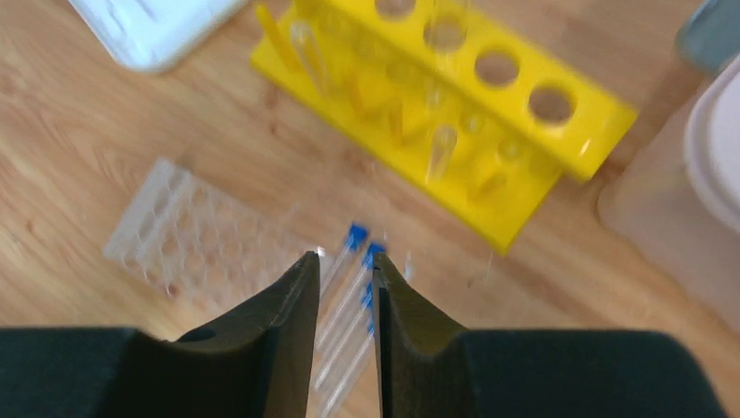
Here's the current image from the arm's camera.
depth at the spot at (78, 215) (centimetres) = 30
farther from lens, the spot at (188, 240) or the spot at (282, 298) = spot at (188, 240)
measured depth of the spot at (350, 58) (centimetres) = 29
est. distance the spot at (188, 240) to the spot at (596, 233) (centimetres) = 28
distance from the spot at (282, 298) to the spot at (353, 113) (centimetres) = 21
